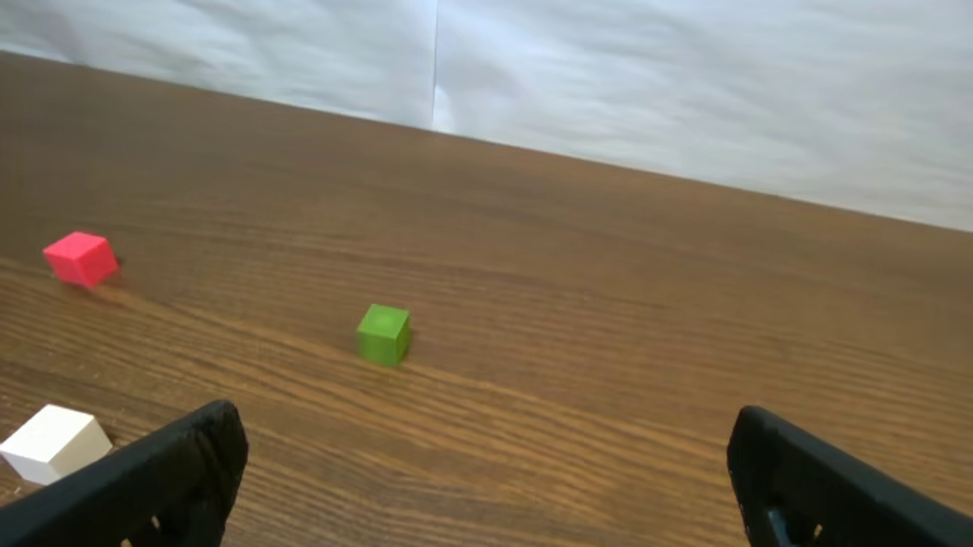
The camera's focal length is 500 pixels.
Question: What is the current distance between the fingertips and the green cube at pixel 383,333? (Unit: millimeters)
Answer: 226 mm

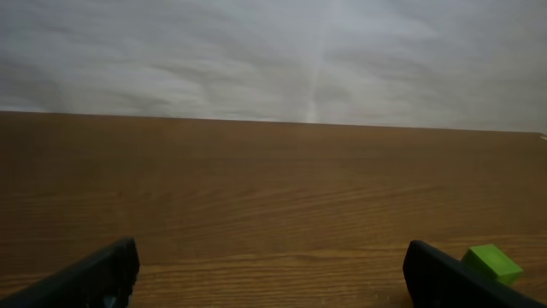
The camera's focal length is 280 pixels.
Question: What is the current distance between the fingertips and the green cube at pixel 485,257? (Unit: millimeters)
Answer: 212 mm

